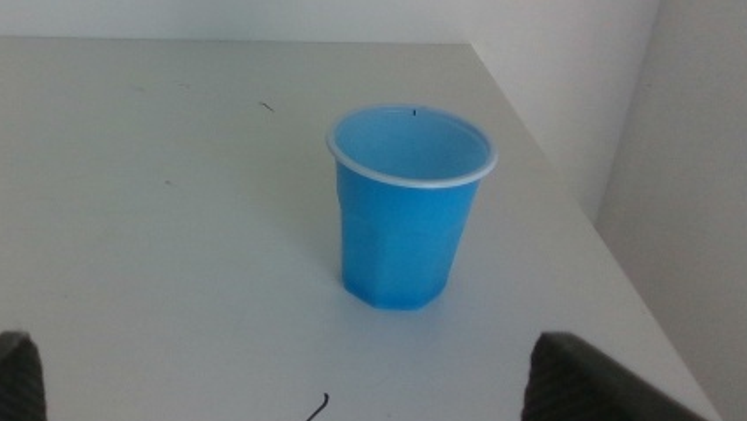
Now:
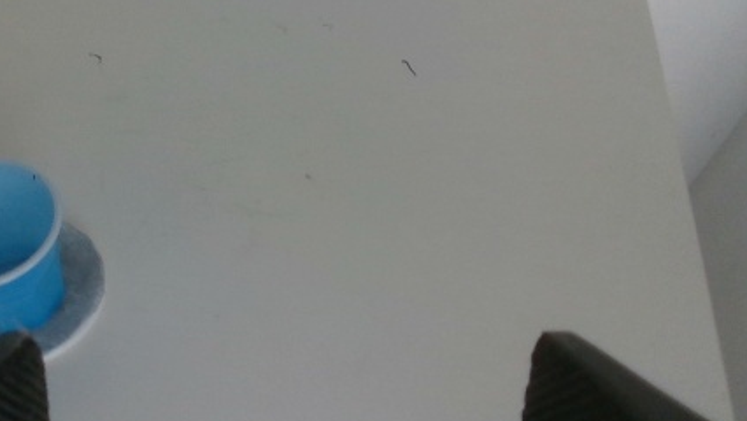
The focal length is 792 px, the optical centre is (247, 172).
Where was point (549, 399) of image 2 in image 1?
on the gripper
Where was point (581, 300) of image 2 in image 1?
[469, 253]
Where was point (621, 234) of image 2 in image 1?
[497, 204]
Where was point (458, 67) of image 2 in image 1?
[315, 105]
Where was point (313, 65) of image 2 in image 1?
[171, 110]
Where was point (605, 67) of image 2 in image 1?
[453, 98]
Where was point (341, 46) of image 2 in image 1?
[198, 97]
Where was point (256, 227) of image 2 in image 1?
[113, 223]
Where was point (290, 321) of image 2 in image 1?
[152, 294]
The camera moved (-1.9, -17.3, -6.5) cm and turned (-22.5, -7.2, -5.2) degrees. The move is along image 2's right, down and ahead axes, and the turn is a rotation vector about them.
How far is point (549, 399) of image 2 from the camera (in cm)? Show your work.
In image 1: it moves with the camera, so can't triangulate
Depth by eye ~ 10.9 cm
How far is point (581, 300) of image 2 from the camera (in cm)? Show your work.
In image 1: (469, 253)
Lens distortion: small
Without the rotation = (469, 253) rotated by (22.5, 7.2, 5.2) degrees = (597, -42)
Parallax in y = -42 - 300 = -342 px
Pixels from centre = -42 - 172 = -214 px
Depth = (focal length * move down - pixels from centre * move ahead) / parallax = (792 * (-17.3) - (-214) * (-6.5)) / (-342) = (-13701.6 - 1391) / (-342) = -15092.6 / (-342) = 44.1 cm
